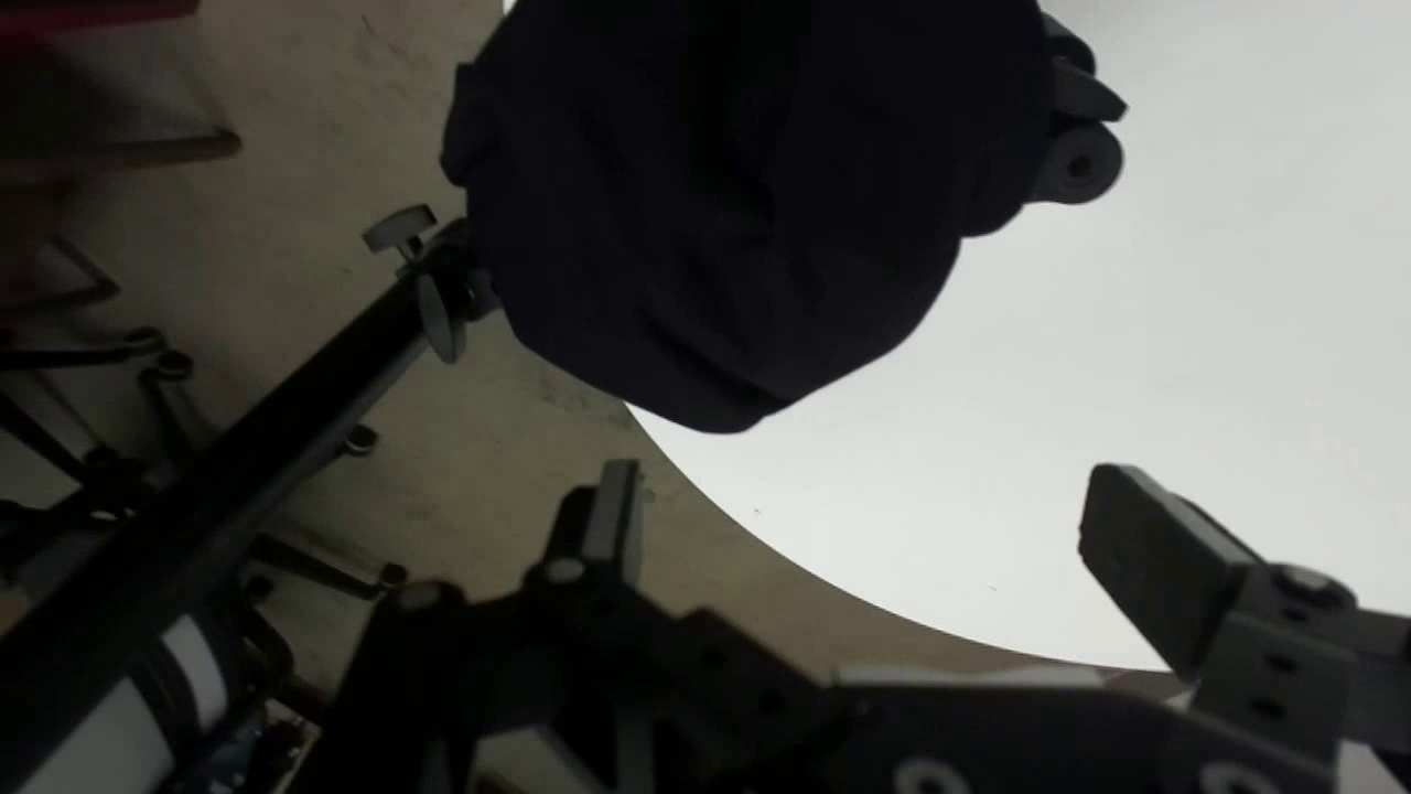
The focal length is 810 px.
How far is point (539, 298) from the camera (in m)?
0.282
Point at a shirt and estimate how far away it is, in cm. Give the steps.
Pixel: (728, 210)
Edges: (467, 217), (1014, 217)
Span in pixels = 1014 − 467 = 547 px
Actual span ≈ 18.1 cm
Distance = focal length × actual span / span in pixels = 810 × 18.1 / 547 = 26.8 cm
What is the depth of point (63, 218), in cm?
164.6
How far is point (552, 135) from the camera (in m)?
0.250
